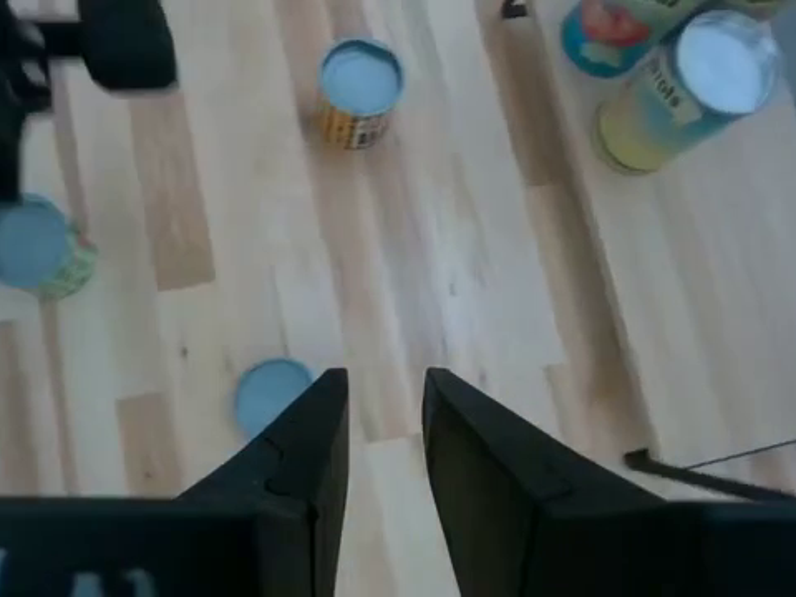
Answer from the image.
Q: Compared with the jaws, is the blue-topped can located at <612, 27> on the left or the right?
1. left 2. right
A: 2.
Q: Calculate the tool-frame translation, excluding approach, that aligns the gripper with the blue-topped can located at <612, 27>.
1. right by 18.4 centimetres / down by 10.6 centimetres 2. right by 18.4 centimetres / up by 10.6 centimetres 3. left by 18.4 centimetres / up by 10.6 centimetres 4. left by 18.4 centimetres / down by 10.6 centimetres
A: 2.
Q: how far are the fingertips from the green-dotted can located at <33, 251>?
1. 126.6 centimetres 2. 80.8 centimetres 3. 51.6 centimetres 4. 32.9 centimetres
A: 4.
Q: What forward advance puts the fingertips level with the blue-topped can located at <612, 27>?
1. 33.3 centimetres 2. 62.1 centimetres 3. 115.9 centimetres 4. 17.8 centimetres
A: 1.
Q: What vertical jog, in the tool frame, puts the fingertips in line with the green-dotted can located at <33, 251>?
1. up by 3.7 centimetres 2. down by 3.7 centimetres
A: 2.
